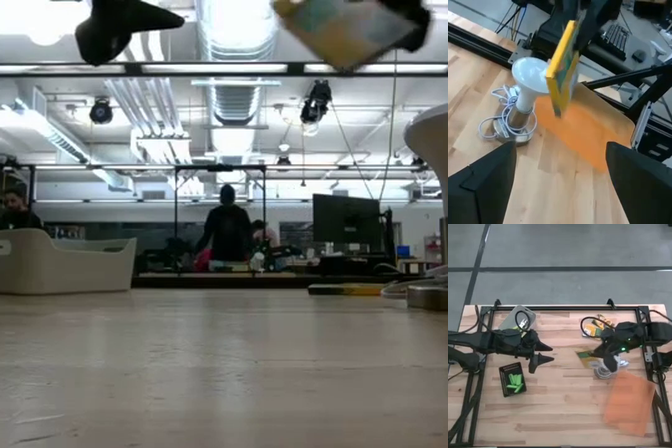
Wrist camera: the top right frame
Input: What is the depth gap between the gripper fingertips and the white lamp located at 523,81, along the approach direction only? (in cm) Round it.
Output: 24 centimetres
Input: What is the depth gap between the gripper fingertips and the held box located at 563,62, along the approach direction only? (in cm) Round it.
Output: 11 centimetres
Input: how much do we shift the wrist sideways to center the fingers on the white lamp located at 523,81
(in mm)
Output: Left 44 millimetres
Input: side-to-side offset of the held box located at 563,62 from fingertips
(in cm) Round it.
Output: Right 1 centimetre
